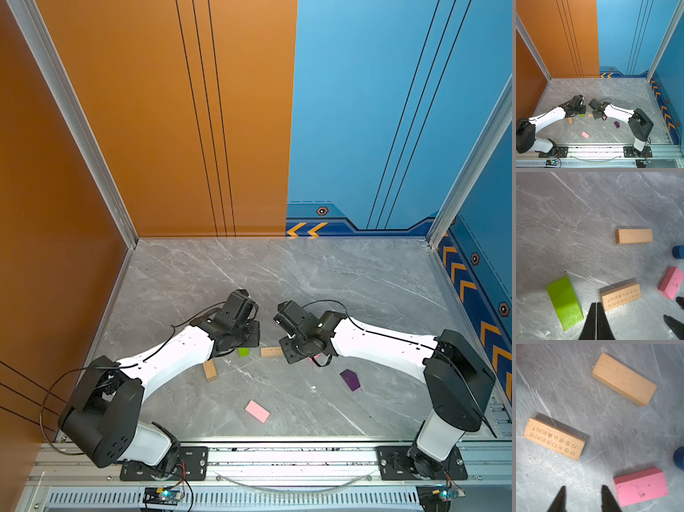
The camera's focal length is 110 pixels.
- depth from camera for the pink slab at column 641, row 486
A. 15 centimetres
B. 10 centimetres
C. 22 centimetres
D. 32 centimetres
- A.
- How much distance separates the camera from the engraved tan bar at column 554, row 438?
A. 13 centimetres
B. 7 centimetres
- A.
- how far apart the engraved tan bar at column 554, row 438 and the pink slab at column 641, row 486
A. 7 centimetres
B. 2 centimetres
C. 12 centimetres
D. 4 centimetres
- C.
